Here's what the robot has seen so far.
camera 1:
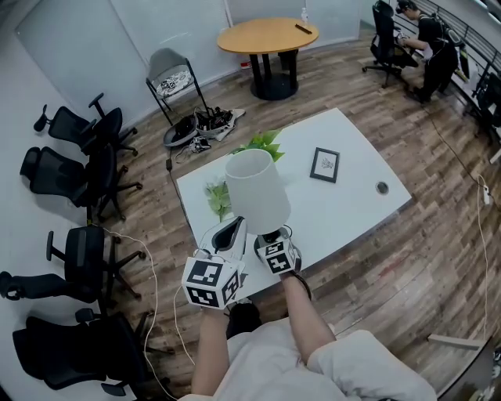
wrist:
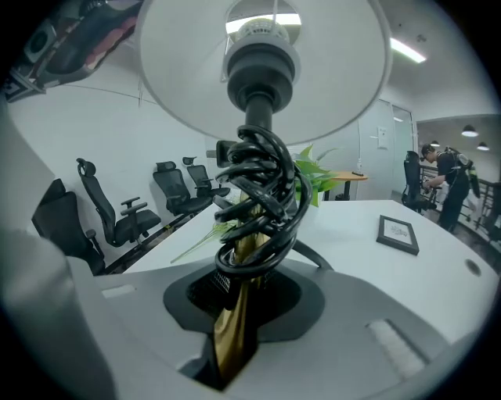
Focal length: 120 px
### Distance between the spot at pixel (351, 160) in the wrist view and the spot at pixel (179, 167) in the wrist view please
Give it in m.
3.23

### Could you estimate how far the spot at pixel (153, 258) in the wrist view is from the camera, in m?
0.19

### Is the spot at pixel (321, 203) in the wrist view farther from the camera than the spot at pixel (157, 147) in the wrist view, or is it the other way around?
spot at pixel (157, 147) in the wrist view

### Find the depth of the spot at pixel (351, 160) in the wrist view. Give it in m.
1.80

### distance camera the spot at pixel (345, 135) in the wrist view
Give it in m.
1.70

